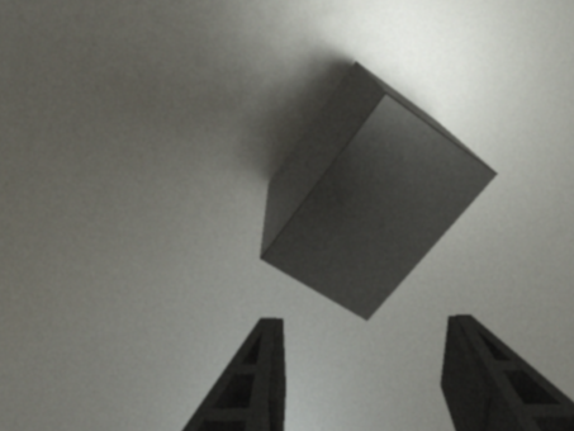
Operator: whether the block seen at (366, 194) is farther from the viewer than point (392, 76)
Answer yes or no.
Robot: no
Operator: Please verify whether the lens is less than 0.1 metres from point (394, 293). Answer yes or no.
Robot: no
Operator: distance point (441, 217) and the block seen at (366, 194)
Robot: Just about 25 millimetres.
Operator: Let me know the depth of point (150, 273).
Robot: Its depth is about 240 millimetres.
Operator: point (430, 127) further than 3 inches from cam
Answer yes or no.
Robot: yes
